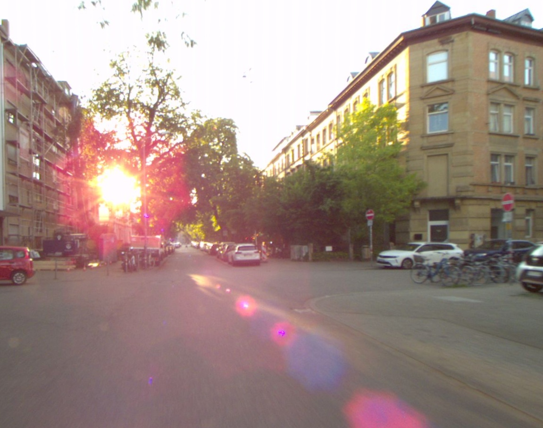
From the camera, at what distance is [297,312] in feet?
34.4

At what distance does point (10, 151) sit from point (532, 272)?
28.2 m

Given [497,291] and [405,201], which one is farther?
[405,201]

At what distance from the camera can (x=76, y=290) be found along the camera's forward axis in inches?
540

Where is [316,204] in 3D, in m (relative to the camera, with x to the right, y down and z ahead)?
(2.59, -0.59, 30.13)

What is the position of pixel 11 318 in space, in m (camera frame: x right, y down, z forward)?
(-5.87, 2.33, 8.55)

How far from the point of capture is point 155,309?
10113 millimetres

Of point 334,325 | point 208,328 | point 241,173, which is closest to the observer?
point 208,328

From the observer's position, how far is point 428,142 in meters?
31.5

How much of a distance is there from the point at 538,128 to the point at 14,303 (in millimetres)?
34928

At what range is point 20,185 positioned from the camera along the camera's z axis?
27.5 meters

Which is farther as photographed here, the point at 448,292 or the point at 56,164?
the point at 56,164

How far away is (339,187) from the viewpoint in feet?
93.0

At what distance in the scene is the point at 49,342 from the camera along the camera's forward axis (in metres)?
6.67

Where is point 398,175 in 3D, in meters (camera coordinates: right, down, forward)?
(8.39, -2.57, 33.20)

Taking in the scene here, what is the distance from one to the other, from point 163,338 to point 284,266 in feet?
65.3

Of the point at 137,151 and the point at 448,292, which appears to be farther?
the point at 137,151

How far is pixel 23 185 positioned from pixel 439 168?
28.3 meters

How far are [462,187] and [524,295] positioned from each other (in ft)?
59.4

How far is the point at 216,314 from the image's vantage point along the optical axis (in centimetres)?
973

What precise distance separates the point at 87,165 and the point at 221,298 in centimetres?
2573

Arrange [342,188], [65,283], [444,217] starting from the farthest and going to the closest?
[444,217]
[342,188]
[65,283]

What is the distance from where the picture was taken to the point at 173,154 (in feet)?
117
